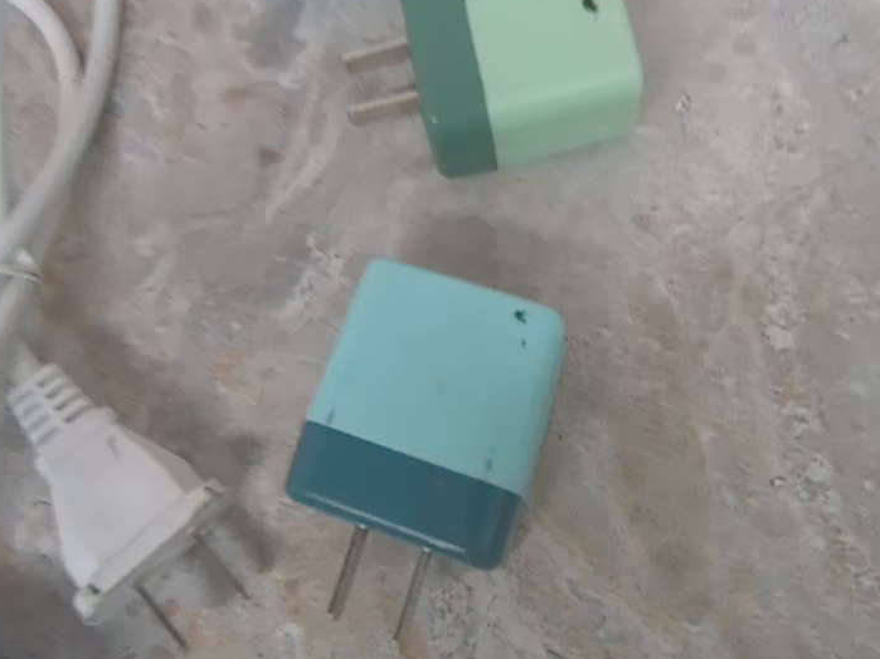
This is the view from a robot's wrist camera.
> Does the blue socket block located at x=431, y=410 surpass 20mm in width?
Yes
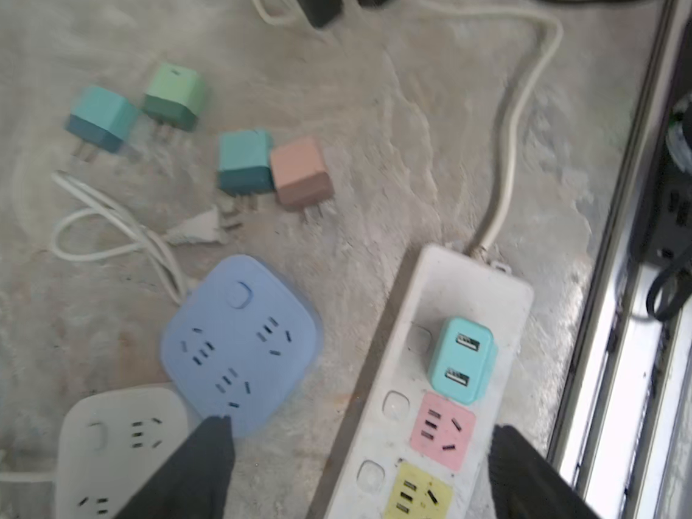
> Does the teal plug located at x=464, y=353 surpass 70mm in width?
No
